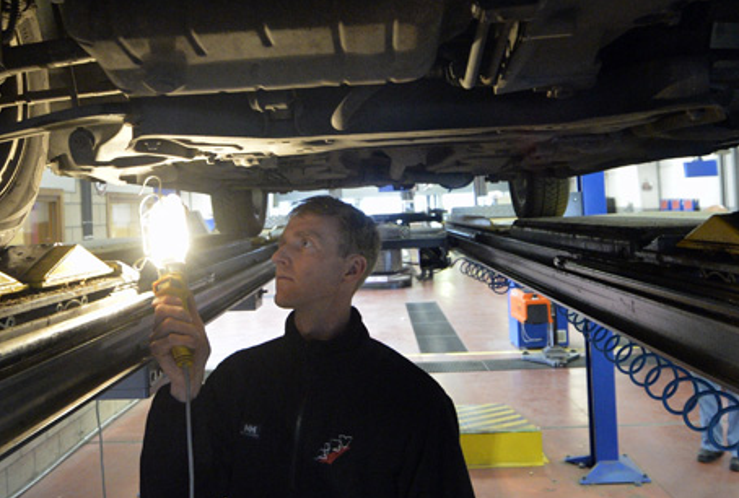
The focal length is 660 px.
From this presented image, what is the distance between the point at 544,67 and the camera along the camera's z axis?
1.52 m

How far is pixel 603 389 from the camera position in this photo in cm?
441

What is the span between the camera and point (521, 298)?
6.61 metres

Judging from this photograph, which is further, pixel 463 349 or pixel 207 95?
pixel 463 349

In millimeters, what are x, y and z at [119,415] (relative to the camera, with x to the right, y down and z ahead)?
(-2296, 1533, 5737)

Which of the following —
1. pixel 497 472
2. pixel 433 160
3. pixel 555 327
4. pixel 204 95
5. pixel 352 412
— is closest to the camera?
pixel 352 412

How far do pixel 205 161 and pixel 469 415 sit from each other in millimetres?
3098

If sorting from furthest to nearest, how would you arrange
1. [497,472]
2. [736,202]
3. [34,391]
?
[736,202] → [497,472] → [34,391]

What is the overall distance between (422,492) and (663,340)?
2.11ft

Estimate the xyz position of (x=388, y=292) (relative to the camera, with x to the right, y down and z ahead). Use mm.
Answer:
(299, 790, 12005)

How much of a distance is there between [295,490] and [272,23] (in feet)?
2.93

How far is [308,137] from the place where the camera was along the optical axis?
202cm

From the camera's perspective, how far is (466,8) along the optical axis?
1360 mm

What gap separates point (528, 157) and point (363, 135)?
113 cm

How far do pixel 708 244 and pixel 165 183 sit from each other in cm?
230

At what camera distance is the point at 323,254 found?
142 cm

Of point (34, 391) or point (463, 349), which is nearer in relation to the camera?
point (34, 391)

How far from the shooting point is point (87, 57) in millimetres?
1429

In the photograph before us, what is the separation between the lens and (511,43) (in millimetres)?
1437

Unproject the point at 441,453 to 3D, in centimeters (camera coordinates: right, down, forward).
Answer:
(14, 41, 134)

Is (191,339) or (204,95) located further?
(204,95)

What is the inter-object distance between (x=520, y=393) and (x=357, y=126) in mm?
4591

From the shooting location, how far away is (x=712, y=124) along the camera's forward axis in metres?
2.26
